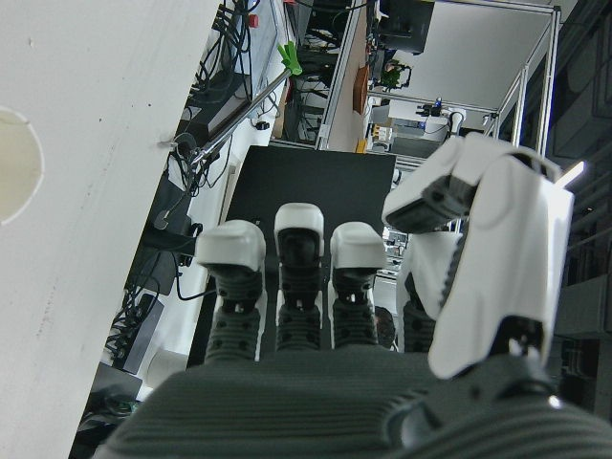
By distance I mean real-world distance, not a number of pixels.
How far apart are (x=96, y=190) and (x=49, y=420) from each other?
0.276 meters

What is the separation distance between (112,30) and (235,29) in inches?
17.63

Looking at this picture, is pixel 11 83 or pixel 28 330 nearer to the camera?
pixel 11 83

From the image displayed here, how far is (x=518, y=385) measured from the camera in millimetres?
82

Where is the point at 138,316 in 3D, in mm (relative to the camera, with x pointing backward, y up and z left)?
(-819, -154, 312)

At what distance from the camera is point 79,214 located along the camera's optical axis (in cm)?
50.8

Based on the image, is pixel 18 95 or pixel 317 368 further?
pixel 18 95

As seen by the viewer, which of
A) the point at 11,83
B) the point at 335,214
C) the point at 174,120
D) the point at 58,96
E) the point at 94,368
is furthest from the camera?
the point at 335,214

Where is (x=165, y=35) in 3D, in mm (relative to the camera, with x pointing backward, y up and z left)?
(-605, 269, 193)

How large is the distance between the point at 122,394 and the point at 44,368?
0.987ft

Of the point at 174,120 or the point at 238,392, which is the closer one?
the point at 238,392

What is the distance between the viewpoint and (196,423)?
0.287 feet

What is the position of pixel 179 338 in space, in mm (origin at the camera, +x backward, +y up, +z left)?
(-1028, -244, 297)

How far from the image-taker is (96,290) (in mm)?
562

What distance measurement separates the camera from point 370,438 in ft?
0.264

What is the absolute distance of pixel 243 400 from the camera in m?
0.091

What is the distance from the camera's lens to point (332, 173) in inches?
35.07

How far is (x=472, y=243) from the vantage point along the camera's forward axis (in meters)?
0.103

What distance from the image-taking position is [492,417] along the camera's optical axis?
0.075 m

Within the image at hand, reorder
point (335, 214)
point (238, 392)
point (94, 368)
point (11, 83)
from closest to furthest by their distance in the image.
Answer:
point (238, 392) < point (11, 83) < point (94, 368) < point (335, 214)

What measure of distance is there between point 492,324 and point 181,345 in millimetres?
1042

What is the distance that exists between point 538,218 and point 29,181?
0.298 m

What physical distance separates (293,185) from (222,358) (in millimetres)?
741
